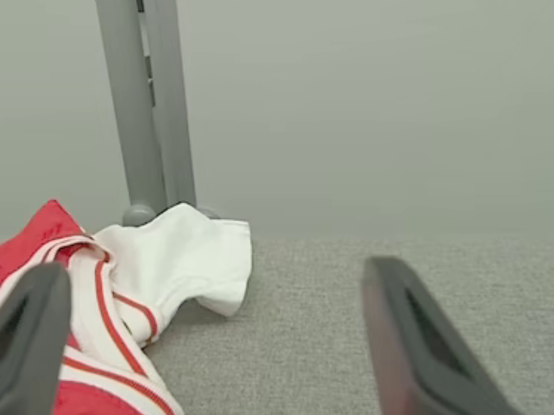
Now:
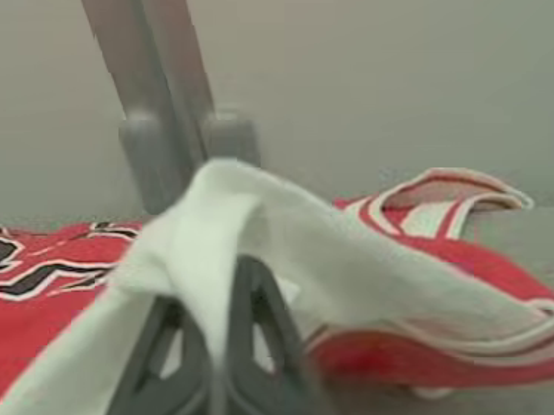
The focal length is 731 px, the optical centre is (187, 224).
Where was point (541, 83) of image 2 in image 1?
[460, 177]
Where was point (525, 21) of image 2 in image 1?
[448, 131]
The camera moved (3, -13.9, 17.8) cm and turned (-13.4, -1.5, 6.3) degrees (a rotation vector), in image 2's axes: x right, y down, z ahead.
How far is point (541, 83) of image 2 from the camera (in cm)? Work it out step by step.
In image 1: (460, 177)
Lens distortion: small
Without the rotation = (460, 177) rotated by (13.4, 1.5, -6.3) degrees = (479, -35)
Disparity in y = -35 − 83 = -118 px
Pixels from centre = -35 − 224 = -259 px
Depth = (focal length × move down − pixels from centre × move ahead) / disparity = (731 × (-13.9) − (-259) × 17.8) / (-118) = (-10160.9 − (-4610.2)) / (-118) = -5550.7 / (-118) = 47.0 cm
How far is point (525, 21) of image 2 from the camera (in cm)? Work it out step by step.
In image 1: (448, 131)
Lens distortion: small
Without the rotation = (448, 131) rotated by (13.4, 1.5, -6.3) degrees = (465, -85)
Disparity in y = -85 − 21 = -106 px
Pixels from centre = -85 − 224 = -309 px
Depth = (focal length × move down − pixels from centre × move ahead) / disparity = (731 × (-13.9) − (-309) × 17.8) / (-106) = (-10160.9 − (-5500.2)) / (-106) = -4660.7 / (-106) = 44.0 cm
